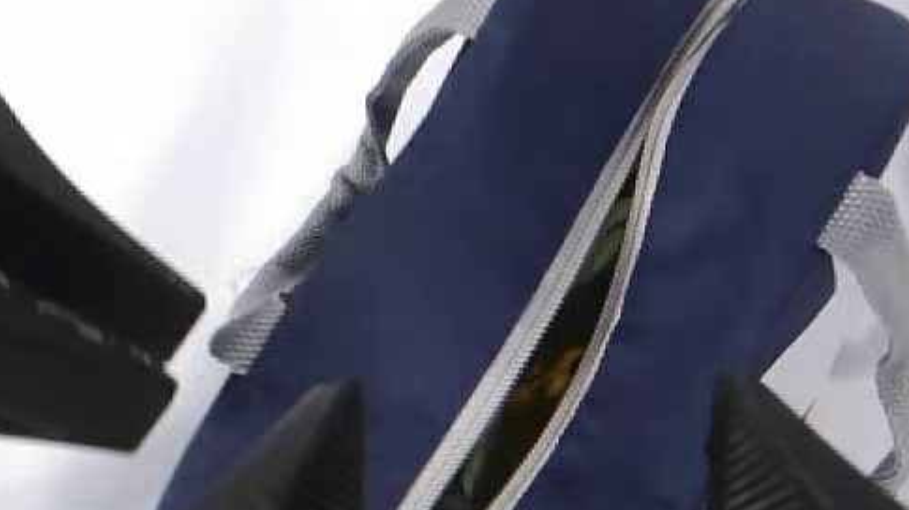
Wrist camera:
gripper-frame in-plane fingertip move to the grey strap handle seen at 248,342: 72 mm to the left and 49 mm down
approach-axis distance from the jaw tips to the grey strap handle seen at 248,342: 113 mm
